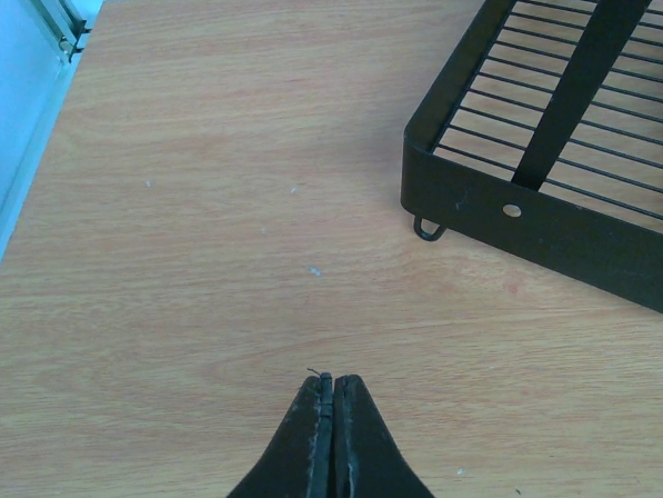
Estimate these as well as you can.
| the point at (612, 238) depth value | 177 millimeters |
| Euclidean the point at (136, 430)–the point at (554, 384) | 208 millimeters |
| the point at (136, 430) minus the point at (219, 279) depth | -38 millimeters |
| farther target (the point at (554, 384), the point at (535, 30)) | The point at (535, 30) |
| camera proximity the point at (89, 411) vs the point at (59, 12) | The point at (89, 411) |
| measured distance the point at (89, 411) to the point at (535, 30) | 399 millimeters |
